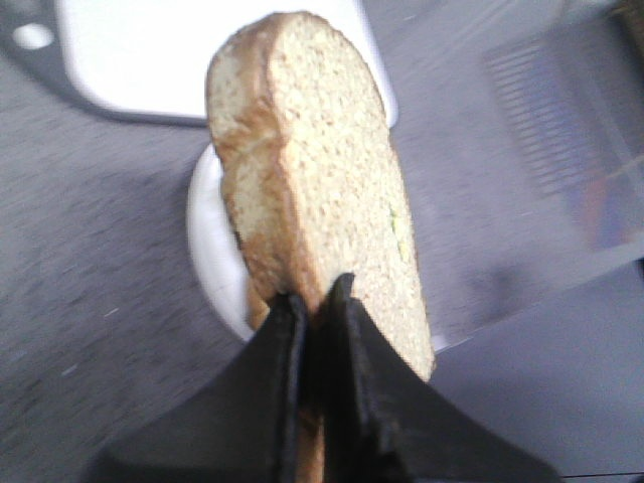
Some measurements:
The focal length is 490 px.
Of the two, point (602, 270) and point (250, 246), the one nearest the camera is point (250, 246).
The camera is separated from point (394, 104) by 51.2 cm.
The estimated distance from point (264, 307) to point (282, 367) is 21.4 cm.
The depth of point (4, 295) is 23.6 cm.
Between point (282, 367) and point (322, 240), the one that comes first in depth is point (282, 367).
